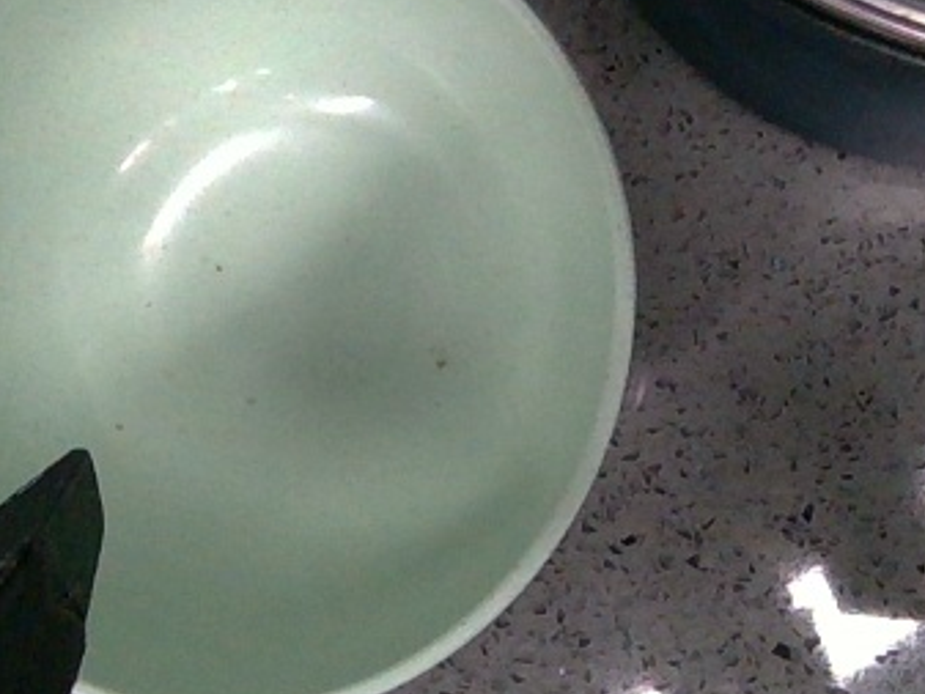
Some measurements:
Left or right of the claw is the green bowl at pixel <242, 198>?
Left.
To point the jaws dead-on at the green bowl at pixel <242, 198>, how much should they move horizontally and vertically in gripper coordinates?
0.049 m to the left and 0.040 m down.
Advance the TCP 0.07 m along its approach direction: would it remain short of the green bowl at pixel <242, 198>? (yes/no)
Yes.
